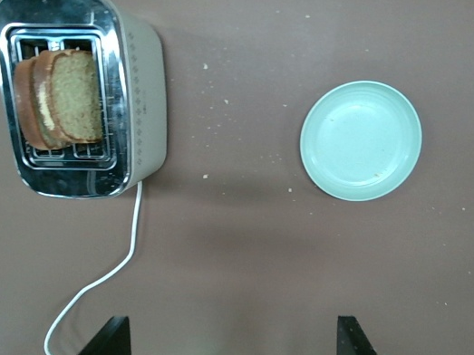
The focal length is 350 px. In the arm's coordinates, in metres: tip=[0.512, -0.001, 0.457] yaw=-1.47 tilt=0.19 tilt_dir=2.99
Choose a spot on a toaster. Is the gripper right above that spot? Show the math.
Toaster: at (47, 16)
Spot straight below the gripper: (263, 153)
Offset right in the picture ≈ -0.235 m
Offset up in the picture ≈ 0.190 m
Picture right, in the arm's axes = (cos(yaw), sin(yaw)) = (cos(-1.47), sin(-1.47)) = (0.101, -0.995)
Picture up, in the arm's axes = (-sin(yaw), cos(yaw)) = (0.995, 0.101)
Move = offset right * picture right + offset up * picture up = -0.235 * (0.101, -0.995) + 0.190 * (0.995, 0.101) = (0.165, 0.253) m
New position = tip + move = (0.512, -0.001) + (0.165, 0.253) = (0.677, 0.252) m
Length of the move = sqrt(0.165^2 + 0.253^2) = 0.302 m
Lined up (within 0.02 m)? 0.302 >= 0.02, so no
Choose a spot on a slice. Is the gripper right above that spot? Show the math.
Slice: at (65, 73)
Spot straight below the gripper: (263, 153)
Offset right in the picture ≈ -0.212 m
Offset up in the picture ≈ 0.127 m
Picture right, in the arm's axes = (cos(yaw), sin(yaw)) = (cos(-1.47), sin(-1.47)) = (0.101, -0.995)
Picture up, in the arm's axes = (-sin(yaw), cos(yaw)) = (0.995, 0.101)
Move = offset right * picture right + offset up * picture up = -0.212 * (0.101, -0.995) + 0.127 * (0.995, 0.101) = (0.105, 0.224) m
New position = tip + move = (0.512, -0.001) + (0.105, 0.224) = (0.617, 0.223) m
Length of the move = sqrt(0.105^2 + 0.224^2) = 0.247 m
Lined up (within 0.02 m)? 0.247 >= 0.02, so no
